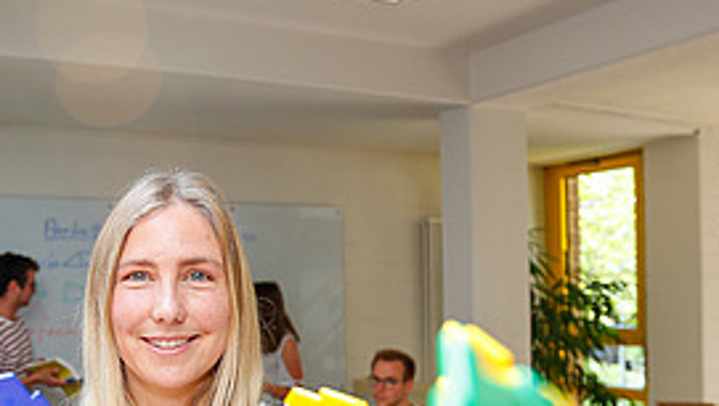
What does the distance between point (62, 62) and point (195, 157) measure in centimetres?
179

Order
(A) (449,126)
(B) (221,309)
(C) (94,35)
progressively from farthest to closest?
(A) (449,126)
(C) (94,35)
(B) (221,309)

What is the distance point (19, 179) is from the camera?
14.2ft

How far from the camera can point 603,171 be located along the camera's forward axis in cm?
671

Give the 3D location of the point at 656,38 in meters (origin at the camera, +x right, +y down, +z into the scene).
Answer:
(1.12, -0.63, 3.67)

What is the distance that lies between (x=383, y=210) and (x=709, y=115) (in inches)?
78.6

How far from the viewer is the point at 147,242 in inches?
38.7

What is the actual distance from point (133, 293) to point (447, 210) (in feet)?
11.8

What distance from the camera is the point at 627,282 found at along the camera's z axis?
254 inches

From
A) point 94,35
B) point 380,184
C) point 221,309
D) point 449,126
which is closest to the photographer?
point 221,309

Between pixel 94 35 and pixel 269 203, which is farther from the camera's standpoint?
pixel 269 203

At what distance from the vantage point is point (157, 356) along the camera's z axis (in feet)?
3.13

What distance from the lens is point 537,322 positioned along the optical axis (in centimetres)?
571

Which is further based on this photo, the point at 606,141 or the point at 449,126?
the point at 606,141

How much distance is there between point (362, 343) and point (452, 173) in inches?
63.9

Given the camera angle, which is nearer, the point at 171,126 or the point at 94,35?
the point at 94,35

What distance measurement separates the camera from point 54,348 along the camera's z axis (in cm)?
424

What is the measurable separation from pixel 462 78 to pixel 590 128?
1412 mm

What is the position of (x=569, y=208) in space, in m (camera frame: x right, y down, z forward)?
(1.59, 0.08, 7.02)

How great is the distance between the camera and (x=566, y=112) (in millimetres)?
4971

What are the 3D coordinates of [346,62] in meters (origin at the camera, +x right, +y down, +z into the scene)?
(-0.09, -0.65, 4.00)

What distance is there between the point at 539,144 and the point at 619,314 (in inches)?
57.4

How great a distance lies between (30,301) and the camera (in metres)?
4.09
